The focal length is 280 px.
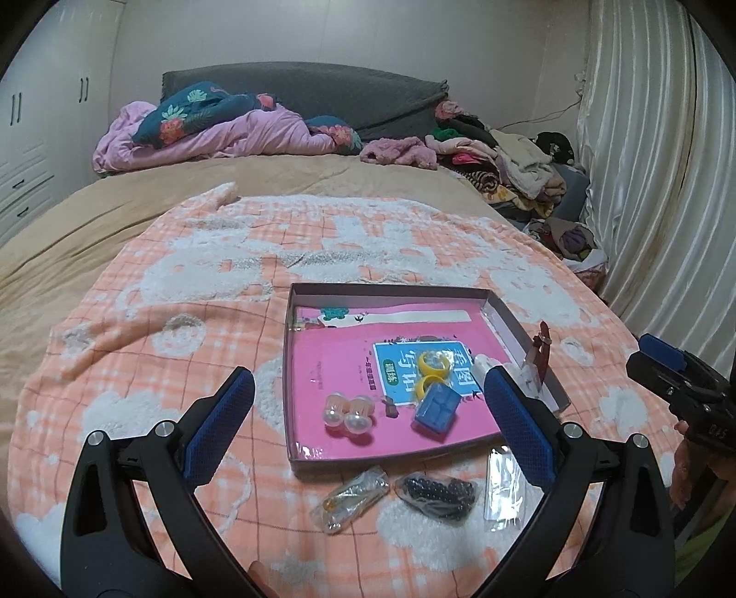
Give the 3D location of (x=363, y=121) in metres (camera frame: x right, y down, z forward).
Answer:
(-0.029, -1.194, 1.711)

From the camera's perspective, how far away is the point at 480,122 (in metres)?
1.676

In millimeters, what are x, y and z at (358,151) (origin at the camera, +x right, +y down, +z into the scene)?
(-50, -774, 1413)

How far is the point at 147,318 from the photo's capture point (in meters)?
0.270

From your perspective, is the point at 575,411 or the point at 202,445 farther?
the point at 575,411

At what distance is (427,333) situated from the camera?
365 mm

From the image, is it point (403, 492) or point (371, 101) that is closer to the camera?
point (403, 492)

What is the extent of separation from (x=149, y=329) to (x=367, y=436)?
11.21 inches

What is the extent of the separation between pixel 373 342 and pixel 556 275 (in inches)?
21.26

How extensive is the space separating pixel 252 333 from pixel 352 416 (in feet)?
0.538

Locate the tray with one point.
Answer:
(294,362)

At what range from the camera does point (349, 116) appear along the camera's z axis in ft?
5.505

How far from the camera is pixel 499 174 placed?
5.001 ft

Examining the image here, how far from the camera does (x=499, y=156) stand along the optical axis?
151.4 centimetres

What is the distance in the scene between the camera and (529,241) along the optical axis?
0.722 metres

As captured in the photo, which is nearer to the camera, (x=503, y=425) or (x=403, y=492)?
(x=503, y=425)

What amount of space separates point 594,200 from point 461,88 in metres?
1.302

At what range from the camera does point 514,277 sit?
55.2cm
